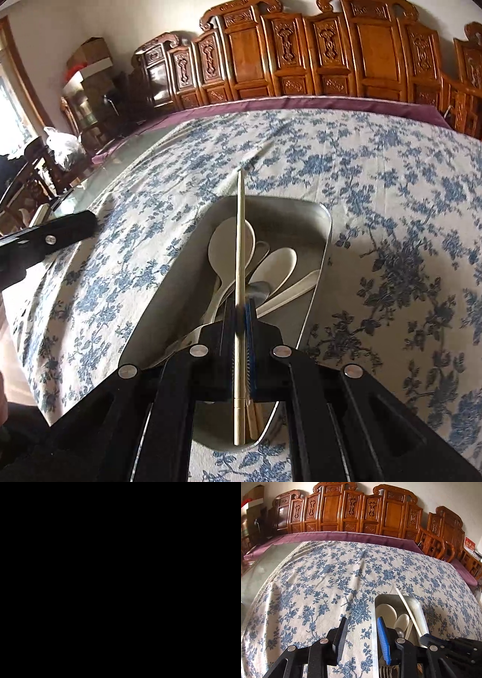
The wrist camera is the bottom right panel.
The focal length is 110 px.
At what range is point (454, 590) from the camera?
405 mm

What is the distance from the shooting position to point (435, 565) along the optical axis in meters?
0.564

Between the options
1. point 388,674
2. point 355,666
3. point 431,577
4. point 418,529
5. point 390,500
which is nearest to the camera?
point 388,674

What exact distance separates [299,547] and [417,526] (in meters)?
1.238

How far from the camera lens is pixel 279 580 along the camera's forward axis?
0.339 meters

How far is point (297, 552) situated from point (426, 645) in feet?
2.048

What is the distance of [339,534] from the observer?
105.4 centimetres

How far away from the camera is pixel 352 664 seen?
17.7 centimetres

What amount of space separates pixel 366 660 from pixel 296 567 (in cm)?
42.6

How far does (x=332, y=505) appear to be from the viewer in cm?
103.6

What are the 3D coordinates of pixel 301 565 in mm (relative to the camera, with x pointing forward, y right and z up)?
(418, -255, 68)

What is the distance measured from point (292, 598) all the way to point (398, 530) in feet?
4.052

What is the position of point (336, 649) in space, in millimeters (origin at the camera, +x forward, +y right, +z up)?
(71, -20, -53)

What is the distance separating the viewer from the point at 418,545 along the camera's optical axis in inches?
42.09

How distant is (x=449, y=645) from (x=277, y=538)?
165.7 centimetres

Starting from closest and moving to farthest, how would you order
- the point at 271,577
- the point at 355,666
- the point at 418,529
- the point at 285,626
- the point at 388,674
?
the point at 388,674, the point at 355,666, the point at 285,626, the point at 271,577, the point at 418,529

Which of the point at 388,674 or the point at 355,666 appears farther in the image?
the point at 355,666

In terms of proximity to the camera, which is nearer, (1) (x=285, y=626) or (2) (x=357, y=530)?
(1) (x=285, y=626)

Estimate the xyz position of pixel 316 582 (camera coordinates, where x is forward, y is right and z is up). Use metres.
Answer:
(0.349, -0.149, -0.005)

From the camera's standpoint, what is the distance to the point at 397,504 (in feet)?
3.290

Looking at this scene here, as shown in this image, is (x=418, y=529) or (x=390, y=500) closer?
(x=390, y=500)

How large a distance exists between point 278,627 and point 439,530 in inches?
66.61

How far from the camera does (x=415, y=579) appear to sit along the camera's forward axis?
0.419 meters
